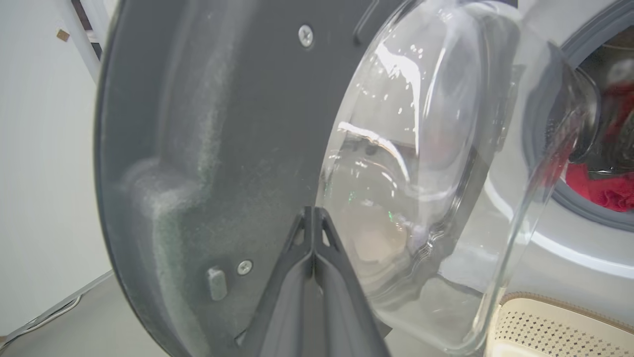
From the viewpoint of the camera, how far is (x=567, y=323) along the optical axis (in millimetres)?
439

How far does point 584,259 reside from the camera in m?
0.395

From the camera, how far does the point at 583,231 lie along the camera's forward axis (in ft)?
1.267

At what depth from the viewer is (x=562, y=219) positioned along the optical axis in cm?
39.9

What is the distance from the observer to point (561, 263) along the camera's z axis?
1.371 feet

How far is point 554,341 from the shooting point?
46.1cm

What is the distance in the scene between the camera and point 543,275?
0.442 m
